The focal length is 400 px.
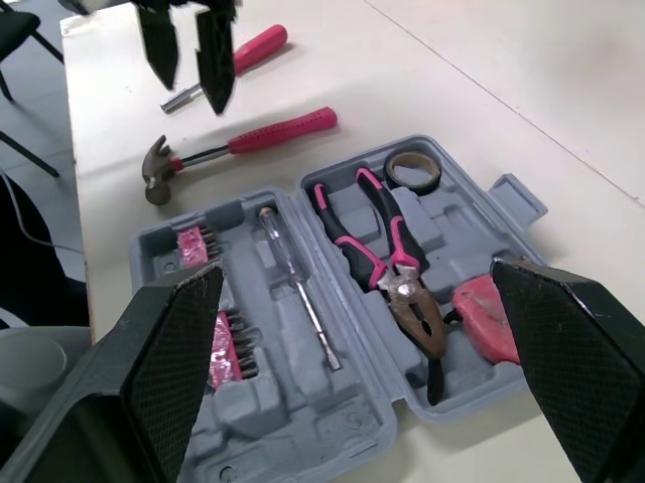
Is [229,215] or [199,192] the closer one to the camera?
[229,215]

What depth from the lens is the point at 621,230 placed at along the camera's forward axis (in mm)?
271

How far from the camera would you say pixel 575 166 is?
12.27 inches

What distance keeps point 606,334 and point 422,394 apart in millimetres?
166

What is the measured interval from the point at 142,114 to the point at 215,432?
343 mm

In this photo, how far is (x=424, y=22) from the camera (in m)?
0.479

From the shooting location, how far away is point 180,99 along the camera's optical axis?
414mm

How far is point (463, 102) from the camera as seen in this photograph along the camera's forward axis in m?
0.375

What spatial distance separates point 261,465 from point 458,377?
0.115 meters

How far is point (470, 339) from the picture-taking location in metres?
0.231

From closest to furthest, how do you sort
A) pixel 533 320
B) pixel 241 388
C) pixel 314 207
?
pixel 533 320 → pixel 241 388 → pixel 314 207

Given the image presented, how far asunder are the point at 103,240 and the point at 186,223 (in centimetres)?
8.2

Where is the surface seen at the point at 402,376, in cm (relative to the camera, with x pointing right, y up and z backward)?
(4.4, -7.3, -21.6)

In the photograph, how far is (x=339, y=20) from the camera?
49.9cm

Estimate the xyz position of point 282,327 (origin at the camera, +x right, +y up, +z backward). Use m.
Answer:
(-0.024, -0.051, -0.241)

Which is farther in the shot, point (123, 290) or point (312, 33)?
point (312, 33)

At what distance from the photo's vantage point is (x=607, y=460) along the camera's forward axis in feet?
0.207

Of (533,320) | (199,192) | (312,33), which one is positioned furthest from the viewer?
(312,33)

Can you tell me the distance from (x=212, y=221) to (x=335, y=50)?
277mm

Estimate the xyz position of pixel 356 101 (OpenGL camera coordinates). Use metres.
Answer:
(0.034, 0.144, -0.393)

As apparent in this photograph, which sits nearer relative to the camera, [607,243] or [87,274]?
[607,243]

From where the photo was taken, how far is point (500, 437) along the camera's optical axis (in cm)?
20.3

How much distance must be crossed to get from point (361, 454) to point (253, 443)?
2.31 inches
